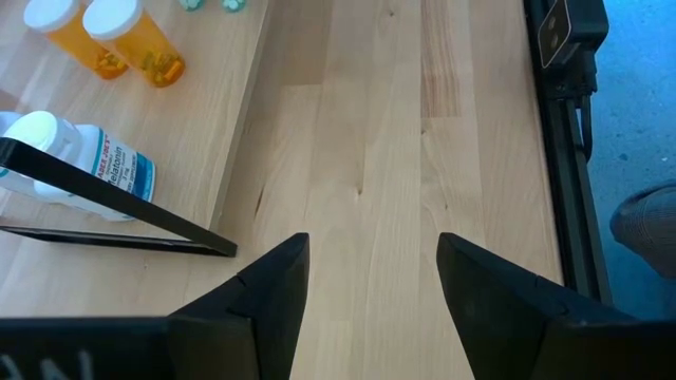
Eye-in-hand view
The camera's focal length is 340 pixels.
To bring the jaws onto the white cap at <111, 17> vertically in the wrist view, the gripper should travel nine centimetres up.
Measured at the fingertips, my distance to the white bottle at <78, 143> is twenty centimetres.
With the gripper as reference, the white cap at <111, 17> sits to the left.
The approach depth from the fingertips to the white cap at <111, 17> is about nineteen centimetres.
